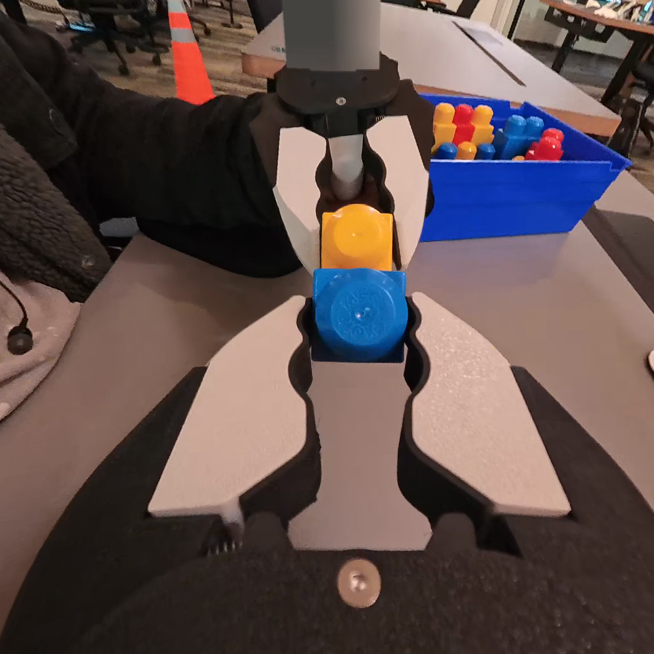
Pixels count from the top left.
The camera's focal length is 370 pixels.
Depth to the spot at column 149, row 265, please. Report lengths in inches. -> Around 14in.
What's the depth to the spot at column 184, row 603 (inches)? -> Around 2in.
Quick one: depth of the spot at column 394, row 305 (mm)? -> Around 103mm.
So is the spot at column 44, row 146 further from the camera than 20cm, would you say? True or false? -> True.
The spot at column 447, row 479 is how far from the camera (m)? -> Around 0.07m.
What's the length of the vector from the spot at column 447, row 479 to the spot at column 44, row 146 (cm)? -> Around 37cm.
